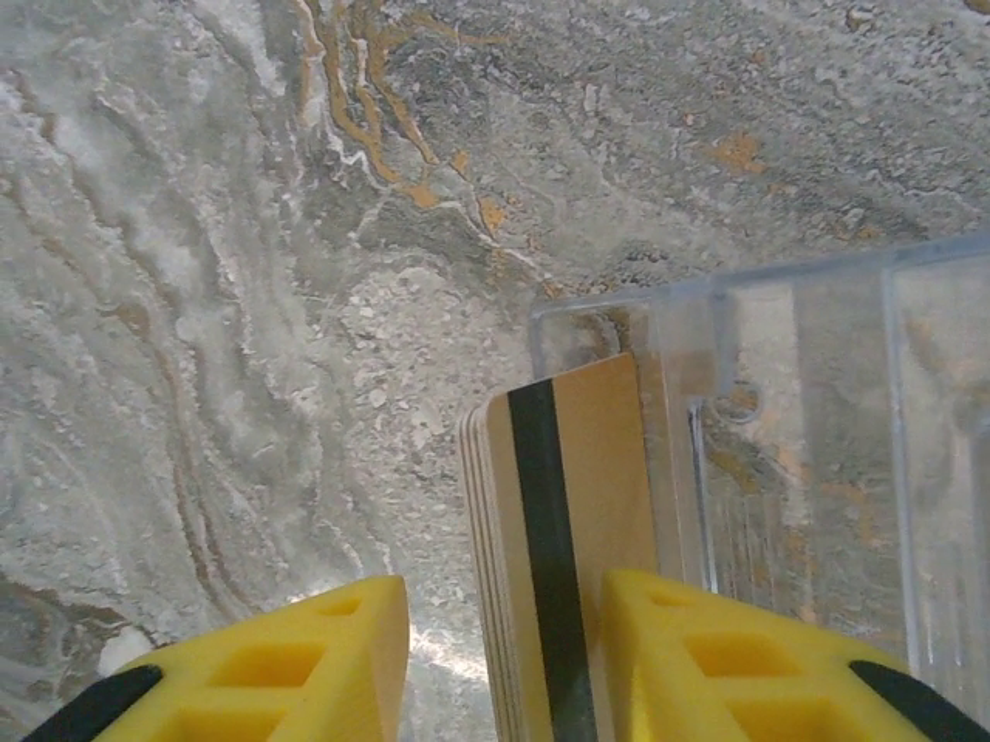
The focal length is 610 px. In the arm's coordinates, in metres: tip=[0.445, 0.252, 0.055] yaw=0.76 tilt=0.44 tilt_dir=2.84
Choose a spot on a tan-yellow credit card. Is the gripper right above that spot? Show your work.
Tan-yellow credit card: pixel (551, 452)
Spot straight below the gripper: (503, 600)
Error right in the picture ≈ 0.007 m
Error up in the picture ≈ 0.024 m
Picture right, in the arm's axes = (cos(yaw), sin(yaw)) = (cos(0.76), sin(0.76)) = (0.725, 0.689)
Picture up, in the arm's axes = (-sin(yaw), cos(yaw)) = (-0.689, 0.725)
Move = error right * picture right + error up * picture up = 0.007 * (0.725, 0.689) + 0.024 * (-0.689, 0.725) = (-0.011, 0.022) m
Target = tip + move = (0.445, 0.252) + (-0.011, 0.022) = (0.434, 0.274) m
Distance to move = sqrt((-0.011)^2 + 0.022^2) = 0.025 m
Lined up (within 0.02 m)? 0.025 >= 0.02, so no
